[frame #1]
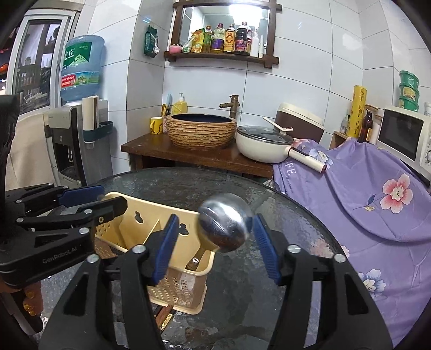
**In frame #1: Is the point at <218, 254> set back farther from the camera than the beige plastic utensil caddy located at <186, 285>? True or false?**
True.

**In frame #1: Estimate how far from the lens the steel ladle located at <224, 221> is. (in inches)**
Approximately 4.4 in.

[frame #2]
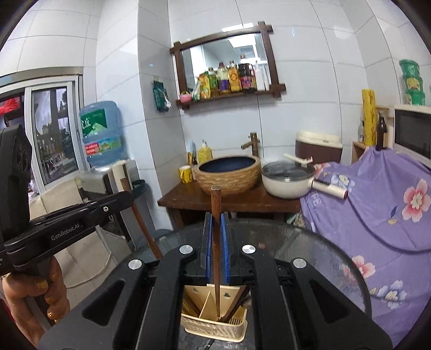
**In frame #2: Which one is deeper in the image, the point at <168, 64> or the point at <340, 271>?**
The point at <168, 64>.

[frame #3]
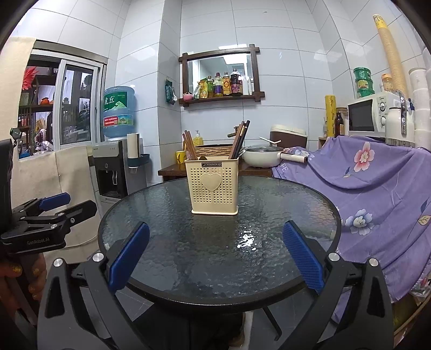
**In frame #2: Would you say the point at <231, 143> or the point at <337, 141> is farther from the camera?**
The point at <231, 143>.

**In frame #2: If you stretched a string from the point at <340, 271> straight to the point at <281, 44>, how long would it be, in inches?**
Approximately 49.9 in.

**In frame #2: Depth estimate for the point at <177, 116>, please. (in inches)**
Approximately 46.7 in.

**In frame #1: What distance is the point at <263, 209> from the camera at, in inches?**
Approximately 17.3 in.

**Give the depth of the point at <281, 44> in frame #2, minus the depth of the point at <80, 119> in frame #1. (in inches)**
8.3 in.

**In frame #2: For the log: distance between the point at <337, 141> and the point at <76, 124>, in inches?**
Approximately 67.8 in.

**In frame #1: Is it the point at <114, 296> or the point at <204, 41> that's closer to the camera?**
The point at <114, 296>.

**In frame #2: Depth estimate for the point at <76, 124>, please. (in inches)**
Approximately 32.7 in.

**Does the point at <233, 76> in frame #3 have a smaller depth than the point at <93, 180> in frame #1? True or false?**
False.

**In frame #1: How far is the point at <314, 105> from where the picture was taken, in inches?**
Approximately 36.1 in.

